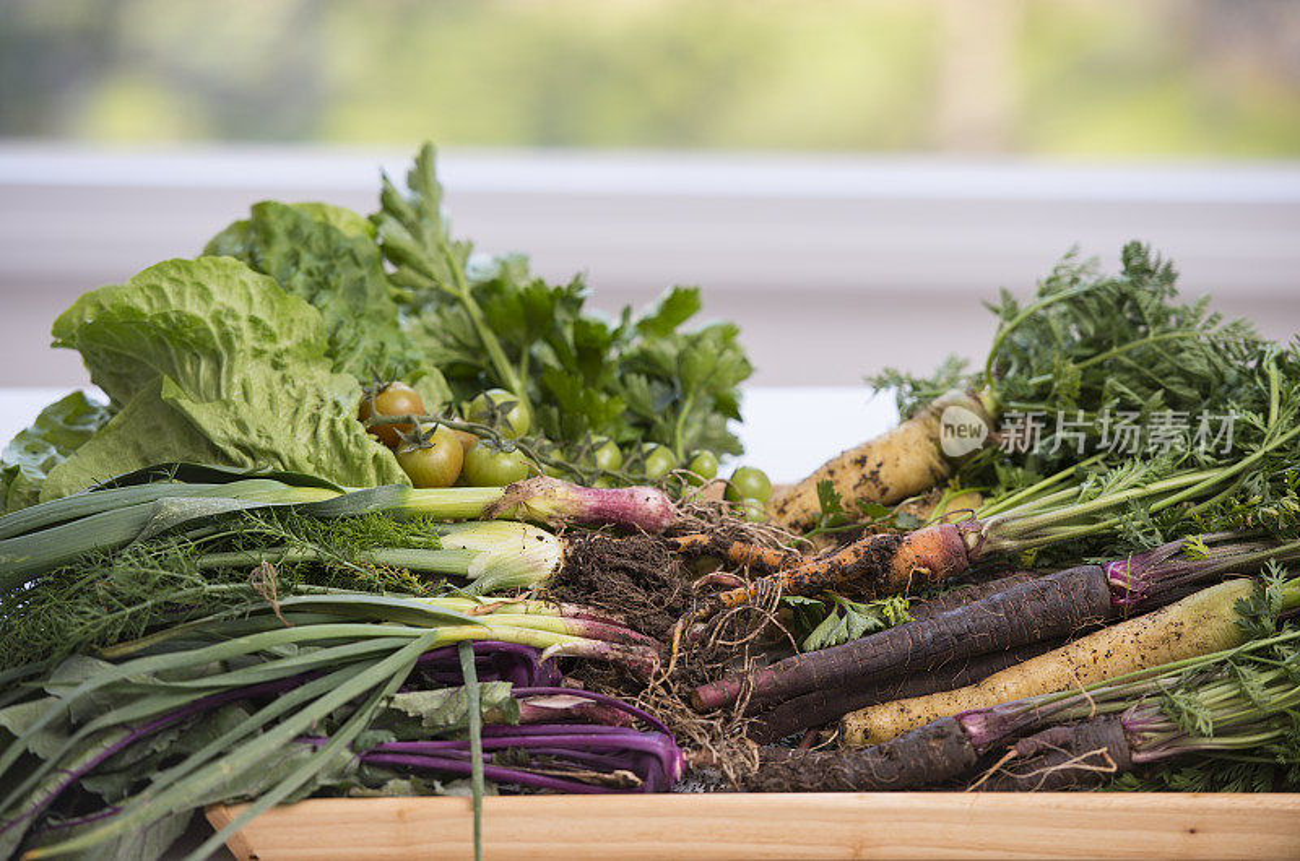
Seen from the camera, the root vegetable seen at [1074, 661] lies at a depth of fifty-four centimetres.
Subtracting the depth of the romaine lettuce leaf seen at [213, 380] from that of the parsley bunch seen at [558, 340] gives ten centimetres.
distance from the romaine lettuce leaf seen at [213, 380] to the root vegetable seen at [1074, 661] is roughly thirty-seven centimetres
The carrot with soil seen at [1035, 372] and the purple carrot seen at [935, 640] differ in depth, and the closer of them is the purple carrot.
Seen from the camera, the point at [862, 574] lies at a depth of fifty-seven centimetres.
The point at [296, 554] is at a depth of fifty-one centimetres.
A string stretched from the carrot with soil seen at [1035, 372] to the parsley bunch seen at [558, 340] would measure twenty-three centimetres.
